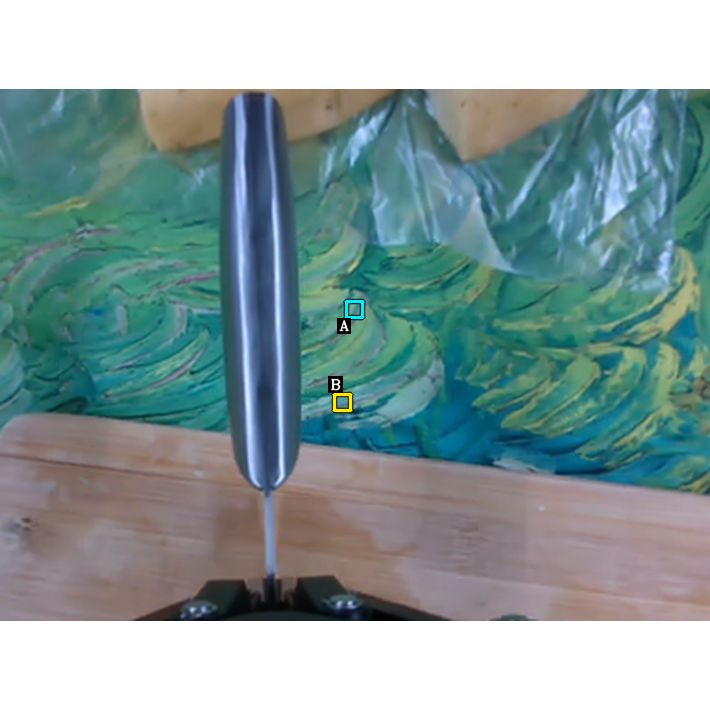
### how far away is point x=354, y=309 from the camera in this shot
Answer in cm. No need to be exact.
34 centimetres

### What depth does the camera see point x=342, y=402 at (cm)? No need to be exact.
32 centimetres

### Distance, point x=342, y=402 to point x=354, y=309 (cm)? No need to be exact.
4 centimetres

